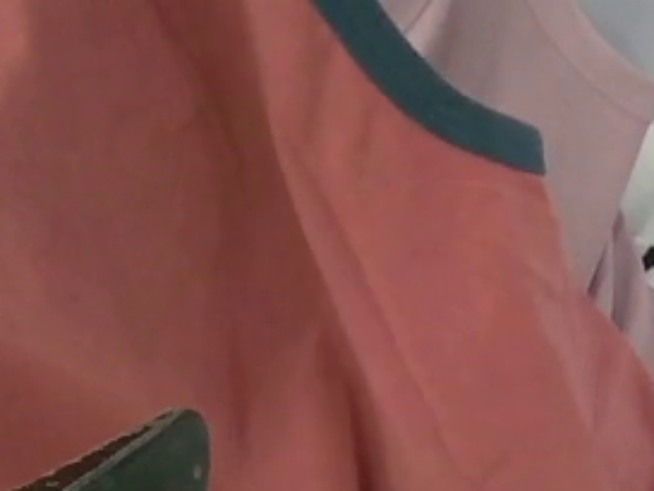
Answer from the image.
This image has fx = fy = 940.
Operator: I'd like to know the distance between the spot at pixel (197, 441) and the spot at pixel (633, 123). Measure in inches. Just the number.
Robot: 18.8
Operator: Of the spot at pixel (197, 441) and the spot at pixel (528, 56), which lies nearer to the camera?
Robot: spot at pixel (197, 441)
Operator: Report the depth value at the spot at pixel (633, 123). Measure in inches. Just the number.
Robot: 22.3
Operator: Which is farther away in this picture, the spot at pixel (621, 307) or the spot at pixel (616, 32)?
Robot: spot at pixel (616, 32)
Operator: distance the spot at pixel (621, 307) and the spot at pixel (528, 56)
Measure in inches. Just the number.
Robot: 7.7
